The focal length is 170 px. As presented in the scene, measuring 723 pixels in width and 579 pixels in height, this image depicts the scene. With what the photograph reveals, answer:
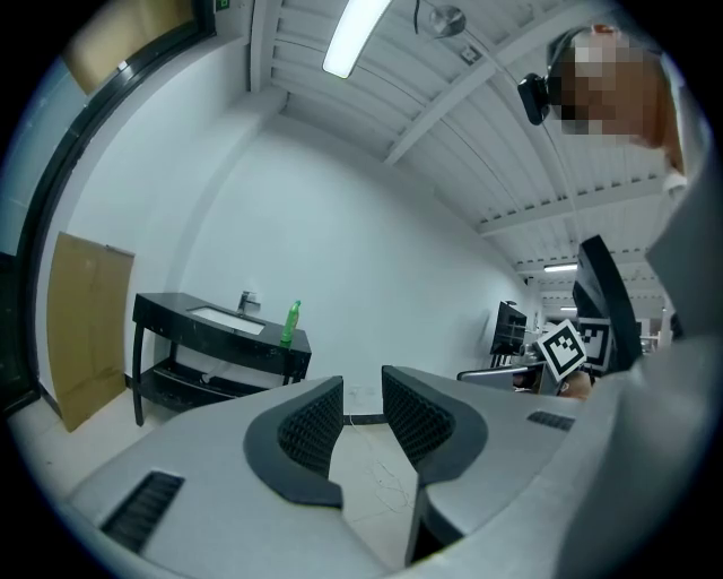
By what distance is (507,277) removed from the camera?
2.705 metres

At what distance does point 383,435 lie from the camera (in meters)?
1.313

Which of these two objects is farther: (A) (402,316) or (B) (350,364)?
(A) (402,316)

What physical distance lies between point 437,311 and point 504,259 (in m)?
2.153

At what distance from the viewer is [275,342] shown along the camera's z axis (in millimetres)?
781

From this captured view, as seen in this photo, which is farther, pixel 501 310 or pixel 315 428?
pixel 501 310

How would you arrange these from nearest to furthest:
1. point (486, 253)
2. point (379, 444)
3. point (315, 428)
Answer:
point (315, 428) < point (379, 444) < point (486, 253)

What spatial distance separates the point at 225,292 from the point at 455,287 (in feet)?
7.705

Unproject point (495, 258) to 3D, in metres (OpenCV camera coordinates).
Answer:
(2.261, -0.512, 2.486)

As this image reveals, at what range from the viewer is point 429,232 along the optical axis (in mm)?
1818

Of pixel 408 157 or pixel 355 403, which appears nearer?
pixel 355 403

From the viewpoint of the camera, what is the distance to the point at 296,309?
87.3 cm

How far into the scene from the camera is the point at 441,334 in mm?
1863

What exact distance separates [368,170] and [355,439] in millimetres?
2530

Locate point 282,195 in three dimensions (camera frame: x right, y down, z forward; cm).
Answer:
(-65.0, -75.1, 119.9)

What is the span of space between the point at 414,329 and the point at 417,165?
185.8 cm

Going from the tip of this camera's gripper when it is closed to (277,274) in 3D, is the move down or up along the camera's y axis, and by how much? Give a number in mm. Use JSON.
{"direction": "up", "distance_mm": 158}

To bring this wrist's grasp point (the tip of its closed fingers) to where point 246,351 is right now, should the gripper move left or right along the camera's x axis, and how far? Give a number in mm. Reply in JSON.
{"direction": "left", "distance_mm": 555}

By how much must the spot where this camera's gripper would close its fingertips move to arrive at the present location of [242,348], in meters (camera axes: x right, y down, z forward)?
(-0.574, 0.230, 0.562)

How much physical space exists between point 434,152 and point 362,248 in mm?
1323

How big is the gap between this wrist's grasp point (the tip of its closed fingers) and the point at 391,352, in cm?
159.4

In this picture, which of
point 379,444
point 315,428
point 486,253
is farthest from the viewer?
point 486,253

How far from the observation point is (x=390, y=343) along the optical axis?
5.157ft

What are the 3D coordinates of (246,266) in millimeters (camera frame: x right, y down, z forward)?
(-854, -160, 1100)

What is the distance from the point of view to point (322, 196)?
4.364ft

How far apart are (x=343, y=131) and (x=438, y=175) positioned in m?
1.187

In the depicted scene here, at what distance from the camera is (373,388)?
149.6cm
